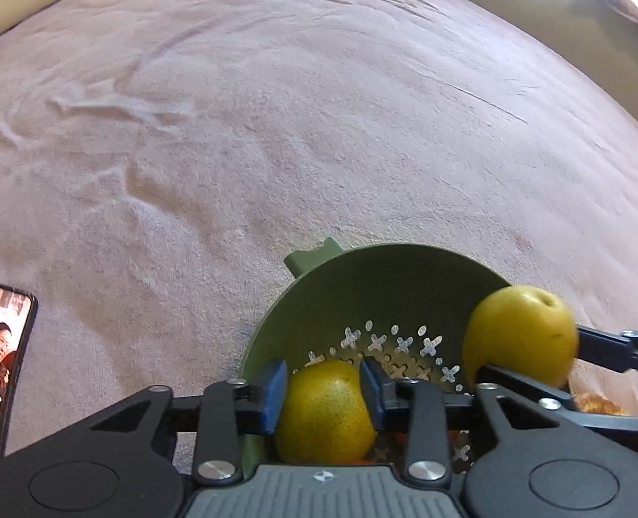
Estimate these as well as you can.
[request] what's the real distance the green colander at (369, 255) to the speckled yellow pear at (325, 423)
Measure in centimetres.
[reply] Approx. 9.6 centimetres.
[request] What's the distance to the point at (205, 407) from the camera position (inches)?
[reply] Approx. 3.4 inches.
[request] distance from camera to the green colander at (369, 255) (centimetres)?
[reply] Approx. 20.4 centimetres.
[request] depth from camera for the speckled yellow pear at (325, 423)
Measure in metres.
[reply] Approx. 0.165 metres.
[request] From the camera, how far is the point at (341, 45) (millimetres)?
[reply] Approx. 494 millimetres.
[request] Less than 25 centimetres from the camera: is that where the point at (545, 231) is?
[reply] Nope.
